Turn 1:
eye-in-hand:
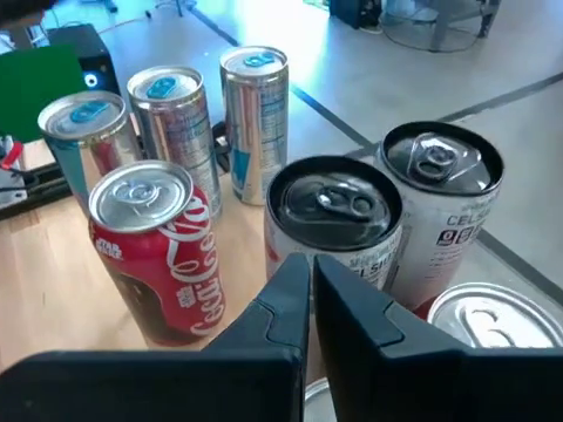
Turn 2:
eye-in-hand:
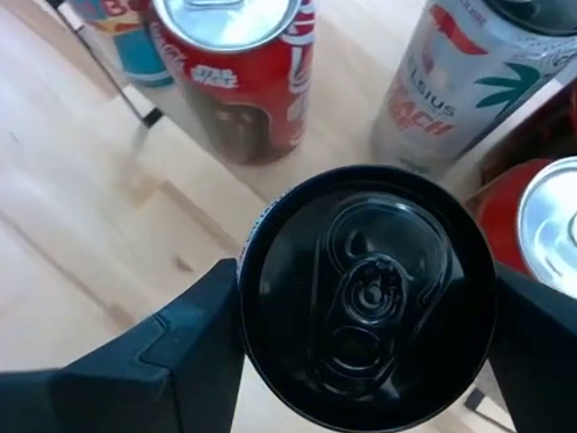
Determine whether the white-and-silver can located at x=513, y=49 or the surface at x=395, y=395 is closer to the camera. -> the surface at x=395, y=395
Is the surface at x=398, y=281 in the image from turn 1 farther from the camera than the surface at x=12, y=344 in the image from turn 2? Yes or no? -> no
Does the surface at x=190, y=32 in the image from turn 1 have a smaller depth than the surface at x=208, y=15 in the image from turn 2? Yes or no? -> no
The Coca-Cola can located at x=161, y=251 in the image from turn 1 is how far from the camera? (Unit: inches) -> roughly 7.6 inches
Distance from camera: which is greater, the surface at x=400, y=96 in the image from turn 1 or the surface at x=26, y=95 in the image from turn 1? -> the surface at x=400, y=96 in the image from turn 1
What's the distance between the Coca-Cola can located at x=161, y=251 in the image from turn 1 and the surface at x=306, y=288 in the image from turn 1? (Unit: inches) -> roughly 5.1 inches
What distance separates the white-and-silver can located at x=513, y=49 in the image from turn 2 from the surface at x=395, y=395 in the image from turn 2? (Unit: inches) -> roughly 4.3 inches
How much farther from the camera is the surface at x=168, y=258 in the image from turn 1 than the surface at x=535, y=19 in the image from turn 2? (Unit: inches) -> 2.9 inches
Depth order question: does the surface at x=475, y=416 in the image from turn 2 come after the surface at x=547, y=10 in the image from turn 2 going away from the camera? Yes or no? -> yes
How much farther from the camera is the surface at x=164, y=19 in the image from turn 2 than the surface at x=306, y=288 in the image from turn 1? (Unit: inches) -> 3.1 inches
